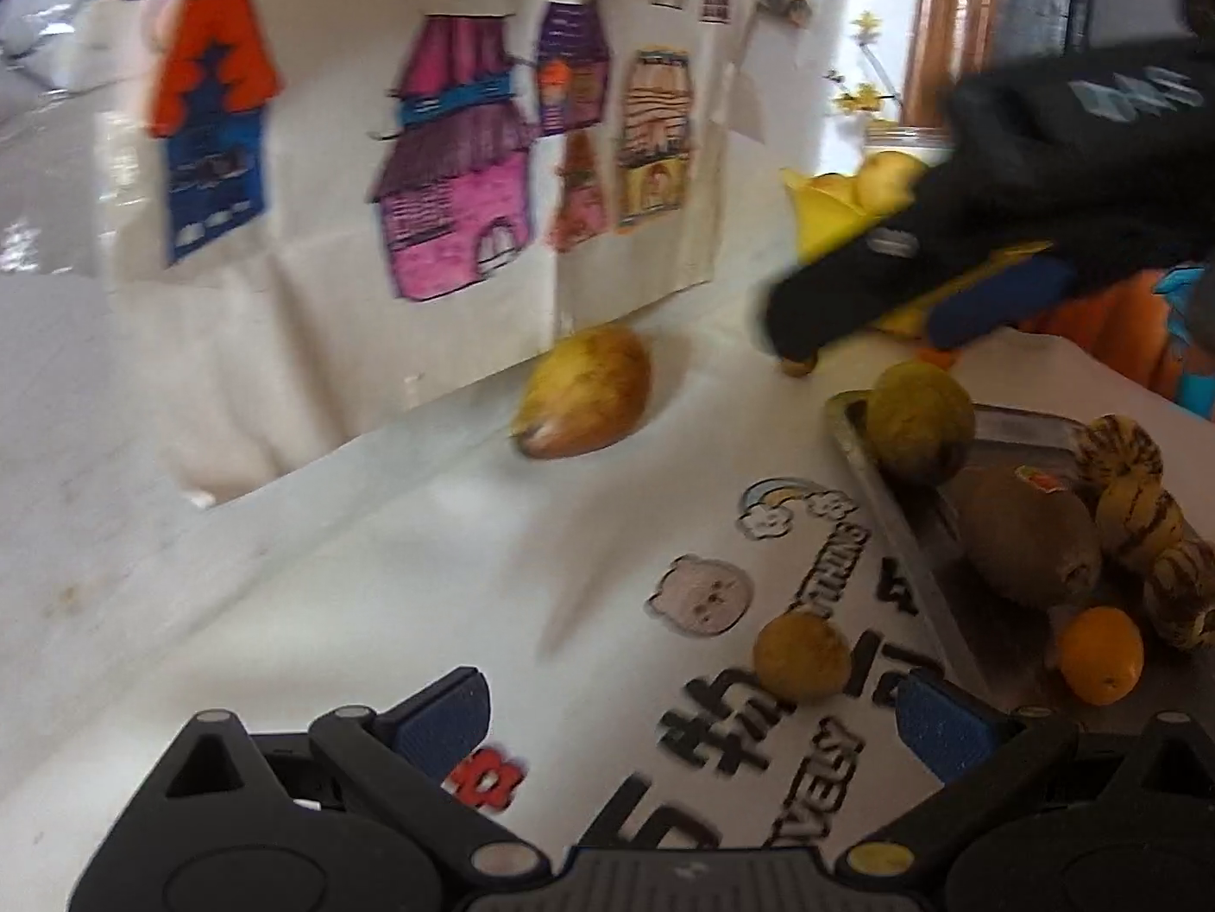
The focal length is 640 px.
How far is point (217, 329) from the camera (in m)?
0.144
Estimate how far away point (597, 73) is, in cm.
24.0
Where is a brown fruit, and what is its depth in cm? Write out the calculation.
Position in the image: (588, 393)
Edge pixels: (517, 412), (650, 371)
Apparent span = sqrt((650 - 517)^2 + (412 - 371)^2) = 139 px
True span ≈ 6.0 cm
Depth = focal length * true span / apparent span = 640 * 6.0 / 139 = 27.6 cm
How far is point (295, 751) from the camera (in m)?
0.080
